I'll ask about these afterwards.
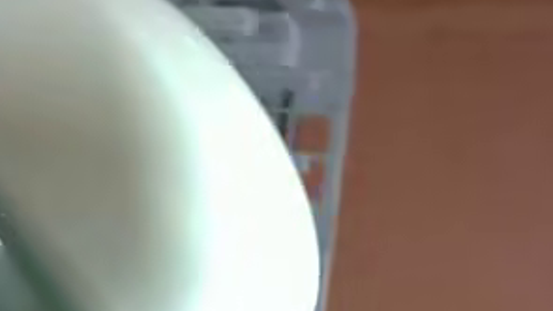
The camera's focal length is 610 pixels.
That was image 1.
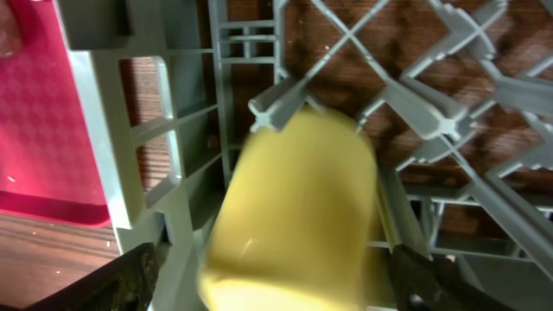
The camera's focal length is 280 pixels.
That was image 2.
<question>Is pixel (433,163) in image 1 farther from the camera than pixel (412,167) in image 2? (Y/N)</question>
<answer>Y</answer>
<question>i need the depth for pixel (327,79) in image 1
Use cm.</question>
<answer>44.8 cm</answer>
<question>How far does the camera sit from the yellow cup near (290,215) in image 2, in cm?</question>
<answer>10.9 cm</answer>
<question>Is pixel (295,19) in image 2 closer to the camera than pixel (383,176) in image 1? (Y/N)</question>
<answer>Y</answer>
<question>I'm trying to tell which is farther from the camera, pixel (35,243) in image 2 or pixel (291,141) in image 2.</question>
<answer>Pixel (35,243) in image 2</answer>
